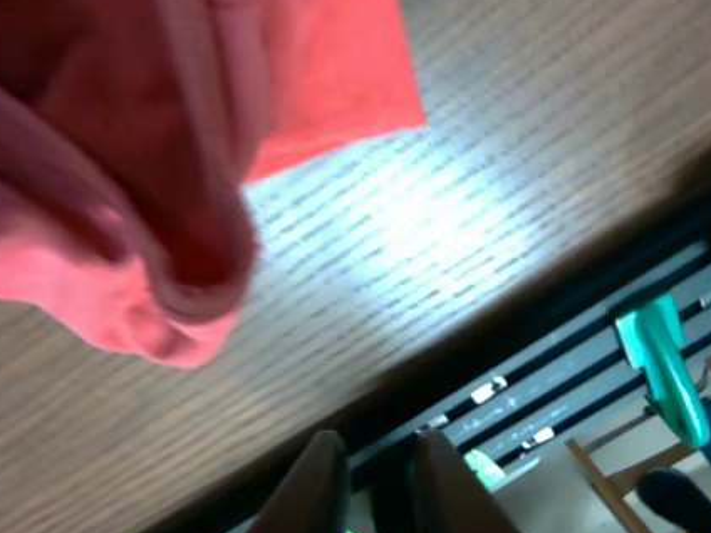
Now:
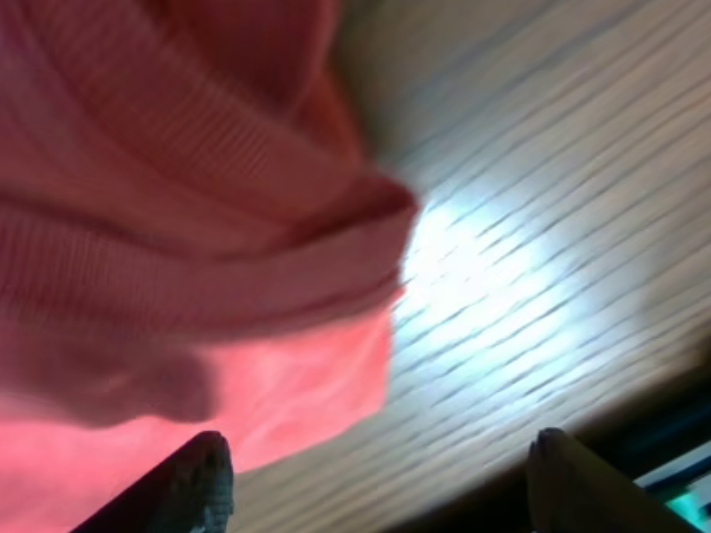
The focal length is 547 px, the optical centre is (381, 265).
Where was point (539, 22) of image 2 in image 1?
out of view
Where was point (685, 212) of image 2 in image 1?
[667, 45]
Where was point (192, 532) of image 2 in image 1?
on the gripper
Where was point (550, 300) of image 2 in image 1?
[555, 131]
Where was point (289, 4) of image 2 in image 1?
out of view
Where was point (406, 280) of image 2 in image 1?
[434, 112]
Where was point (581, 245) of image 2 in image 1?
[581, 77]
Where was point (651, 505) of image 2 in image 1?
on the gripper
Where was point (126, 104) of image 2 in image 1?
out of view
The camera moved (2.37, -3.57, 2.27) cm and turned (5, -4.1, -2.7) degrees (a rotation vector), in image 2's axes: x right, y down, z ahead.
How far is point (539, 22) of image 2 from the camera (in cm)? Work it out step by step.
Same point in image 1: out of view, so can't triangulate
Depth ≈ 12.2 cm
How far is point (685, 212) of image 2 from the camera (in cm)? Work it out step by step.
Same point in image 1: (667, 45)
Lens distortion: small
Corrected for the turn = (667, 45) rotated by (-5, 4.1, 2.7) degrees = (718, 106)
Disparity in y = 106 − 212 = -106 px
Pixels from centre = 106 − 265 = -159 px
Depth = (focal length × move down − pixels from centre × move ahead) ÷ disparity = (547 × (-3.57) − (-159) × 2.27) ÷ (-106) = (-1952.79 − (-360.93)) ÷ (-106) = -1591.86 ÷ (-106) = 15.0 cm
